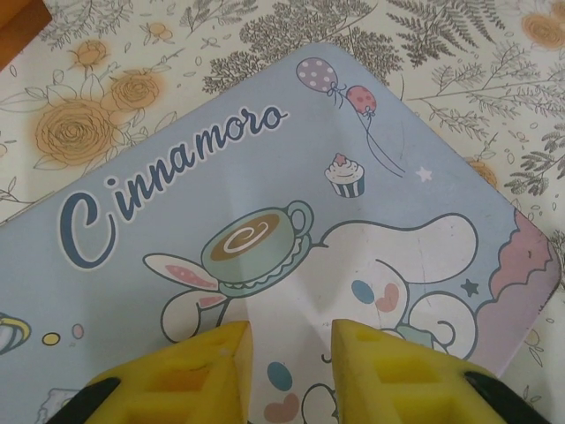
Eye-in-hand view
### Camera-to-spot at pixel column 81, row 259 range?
About 10.7 centimeters

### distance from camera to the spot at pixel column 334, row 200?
About 12.1 centimeters

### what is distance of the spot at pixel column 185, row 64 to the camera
About 21.9 centimeters

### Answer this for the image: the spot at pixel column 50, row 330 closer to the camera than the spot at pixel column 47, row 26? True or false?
True

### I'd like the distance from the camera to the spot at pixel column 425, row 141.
About 13.0 centimeters

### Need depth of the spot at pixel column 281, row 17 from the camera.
About 24.7 centimeters

